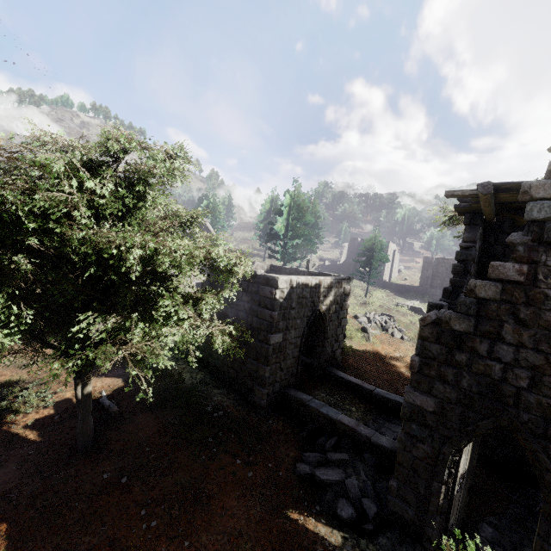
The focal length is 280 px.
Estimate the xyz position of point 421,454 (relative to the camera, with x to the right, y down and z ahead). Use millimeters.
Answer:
(3569, 4369, 6738)

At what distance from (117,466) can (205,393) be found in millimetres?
3765

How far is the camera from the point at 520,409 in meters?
5.55

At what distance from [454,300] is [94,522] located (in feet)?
34.6

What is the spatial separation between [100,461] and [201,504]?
118 inches

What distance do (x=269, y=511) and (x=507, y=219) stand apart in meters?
12.0

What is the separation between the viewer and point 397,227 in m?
72.6

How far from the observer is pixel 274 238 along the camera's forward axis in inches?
1129

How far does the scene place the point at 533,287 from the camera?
17.9ft

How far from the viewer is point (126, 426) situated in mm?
8523

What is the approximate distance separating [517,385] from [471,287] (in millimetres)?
2113

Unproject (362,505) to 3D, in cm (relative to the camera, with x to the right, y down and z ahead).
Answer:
(232, 610, 730)

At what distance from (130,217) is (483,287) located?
27.0 feet

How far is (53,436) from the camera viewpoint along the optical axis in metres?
8.20

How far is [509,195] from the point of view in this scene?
22.0ft

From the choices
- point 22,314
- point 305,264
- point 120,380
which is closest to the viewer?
point 22,314

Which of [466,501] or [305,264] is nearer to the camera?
[466,501]

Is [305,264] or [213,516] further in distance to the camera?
[305,264]

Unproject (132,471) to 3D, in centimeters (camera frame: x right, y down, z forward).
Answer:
(-371, 507, 714)

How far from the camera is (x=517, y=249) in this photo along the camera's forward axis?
18.4 feet

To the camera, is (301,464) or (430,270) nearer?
(301,464)

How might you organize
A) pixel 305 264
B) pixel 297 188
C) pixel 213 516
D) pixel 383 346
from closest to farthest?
pixel 213 516, pixel 383 346, pixel 297 188, pixel 305 264

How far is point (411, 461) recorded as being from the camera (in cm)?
689
